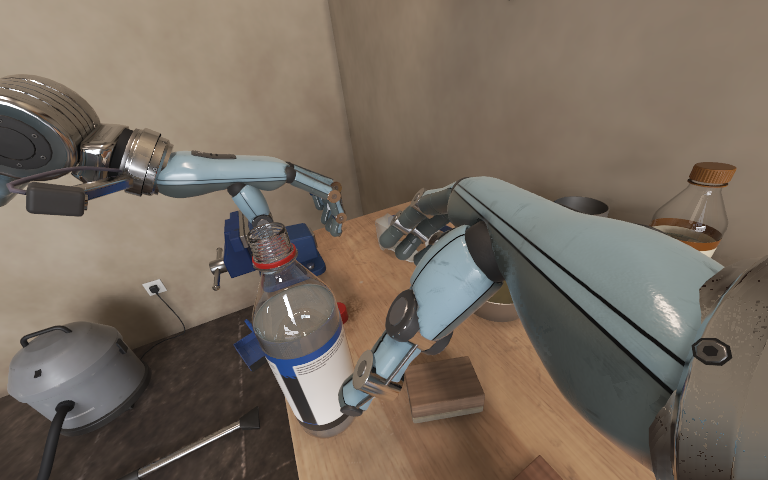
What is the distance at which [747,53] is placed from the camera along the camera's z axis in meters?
0.330

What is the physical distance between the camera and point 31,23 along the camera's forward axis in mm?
1014

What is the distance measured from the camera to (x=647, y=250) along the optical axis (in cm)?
5.6

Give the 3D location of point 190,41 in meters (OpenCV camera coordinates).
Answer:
(-0.846, -0.868, 1.214)

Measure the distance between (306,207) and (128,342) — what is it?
128.9 cm

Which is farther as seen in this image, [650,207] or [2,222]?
[2,222]

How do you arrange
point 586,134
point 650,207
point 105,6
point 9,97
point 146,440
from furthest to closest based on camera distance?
point 146,440 > point 105,6 > point 586,134 > point 650,207 > point 9,97

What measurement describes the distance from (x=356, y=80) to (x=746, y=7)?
1.276 metres

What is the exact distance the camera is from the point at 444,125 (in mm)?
867

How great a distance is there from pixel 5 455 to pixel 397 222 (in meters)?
2.125

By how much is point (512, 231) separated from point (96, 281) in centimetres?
203.6

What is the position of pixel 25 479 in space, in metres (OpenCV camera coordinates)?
(-1.428, 0.954, 1.106)

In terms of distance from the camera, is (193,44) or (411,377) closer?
(411,377)

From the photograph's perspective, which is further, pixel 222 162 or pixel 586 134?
pixel 586 134

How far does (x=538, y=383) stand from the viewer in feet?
1.088

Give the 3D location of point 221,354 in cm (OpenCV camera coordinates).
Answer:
(-90.0, 63.4, 153.6)

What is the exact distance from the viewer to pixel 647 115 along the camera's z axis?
428mm

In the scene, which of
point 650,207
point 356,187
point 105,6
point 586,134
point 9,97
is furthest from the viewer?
point 356,187

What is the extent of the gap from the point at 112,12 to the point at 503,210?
1723 millimetres

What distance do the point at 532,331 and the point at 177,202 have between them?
1.774m

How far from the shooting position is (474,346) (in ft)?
1.264

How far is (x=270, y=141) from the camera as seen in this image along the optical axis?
150.9cm

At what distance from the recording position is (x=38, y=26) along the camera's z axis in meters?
1.023
